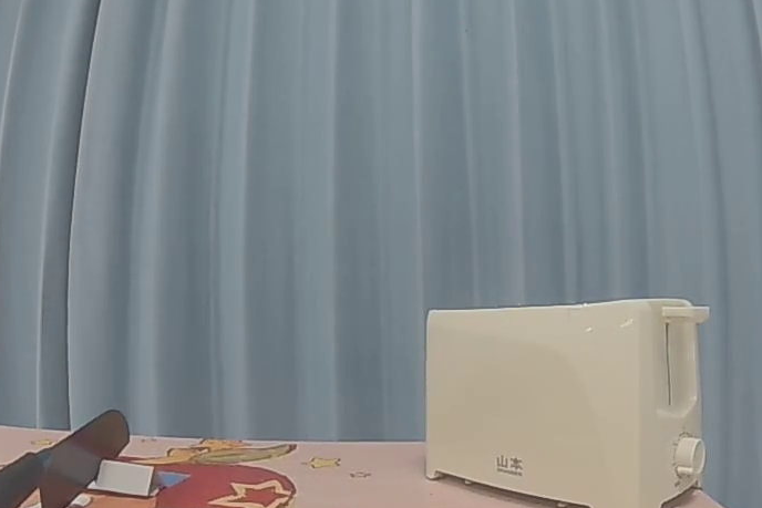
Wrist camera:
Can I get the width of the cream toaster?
around 14.9 cm
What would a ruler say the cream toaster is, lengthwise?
around 23.7 cm
